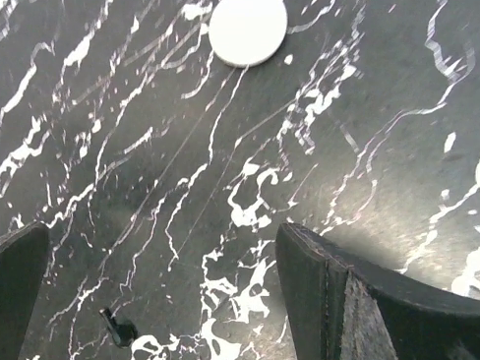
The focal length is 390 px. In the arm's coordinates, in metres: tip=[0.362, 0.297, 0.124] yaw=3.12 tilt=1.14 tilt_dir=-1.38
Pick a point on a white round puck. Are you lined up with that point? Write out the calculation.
White round puck: at (248, 20)
Spot straight below the gripper: (235, 244)
Offset right in the picture ≈ 0.021 m
Offset up in the picture ≈ 0.136 m
Picture right, in the arm's axes = (cos(yaw), sin(yaw)) = (cos(3.12), sin(3.12)) = (-1.000, 0.022)
Picture up, in the arm's axes = (-sin(yaw), cos(yaw)) = (-0.022, -1.000)
Move = offset right × picture right + offset up × picture up = 0.021 × (-1.000, 0.022) + 0.136 × (-0.022, -1.000) = (-0.024, -0.136) m
Goal = tip + move = (0.362, 0.297) + (-0.024, -0.136) = (0.338, 0.161) m
Length of the move = √((-0.024)² + (-0.136)²) = 0.138 m
Lined up (within 0.02 m)? 0.138 ≥ 0.02, so no
